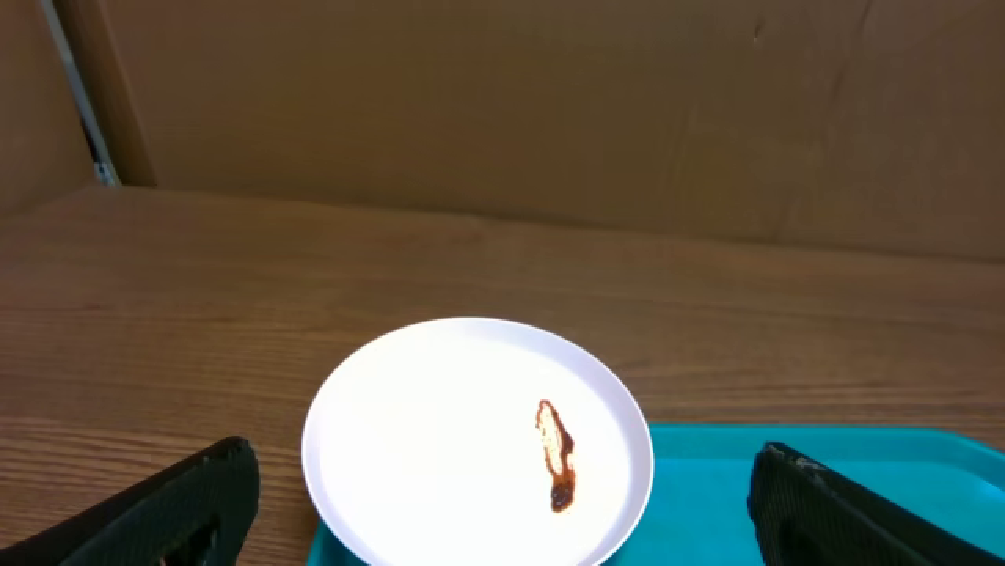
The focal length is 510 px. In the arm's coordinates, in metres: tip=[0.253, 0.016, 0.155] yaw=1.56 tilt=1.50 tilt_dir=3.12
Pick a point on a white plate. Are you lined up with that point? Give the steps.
White plate: at (427, 474)
Spot straight below the gripper: below the image
Error right in the image ~ -0.029 m
Error up in the image ~ 0.128 m
Image right, in the arm's axes = (cos(yaw), sin(yaw)) = (cos(1.56), sin(1.56)) = (0.011, 1.000)
Image up, in the arm's axes = (-sin(yaw), cos(yaw)) = (-1.000, 0.011)
Move = error right * image right + error up * image up = -0.029 * (0.011, 1.000) + 0.128 * (-1.000, 0.011) = (-0.128, -0.028) m
Goal = tip + move = (0.253, 0.016) + (-0.128, -0.028) = (0.125, -0.012) m
Length of the move = sqrt((-0.128)**2 + (-0.028)**2) = 0.131 m
Lined up (within 0.02 m)? 0.131 >= 0.02, so no
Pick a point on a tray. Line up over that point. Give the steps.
Tray: at (933, 470)
Spot straight below the gripper: below the image
Error right in the image ~ 0.287 m
Error up in the image ~ 0.153 m
Image right, in the arm's axes = (cos(yaw), sin(yaw)) = (cos(1.56), sin(1.56)) = (0.011, 1.000)
Image up, in the arm's axes = (-sin(yaw), cos(yaw)) = (-1.000, 0.011)
Move = error right * image right + error up * image up = 0.287 * (0.011, 1.000) + 0.153 * (-1.000, 0.011) = (-0.150, 0.289) m
Goal = tip + move = (0.253, 0.016) + (-0.150, 0.289) = (0.103, 0.305) m
Length of the move = sqrt((-0.150)**2 + 0.289**2) = 0.326 m
Lined up before moving (within 0.02 m)? 0.326 >= 0.02, so no
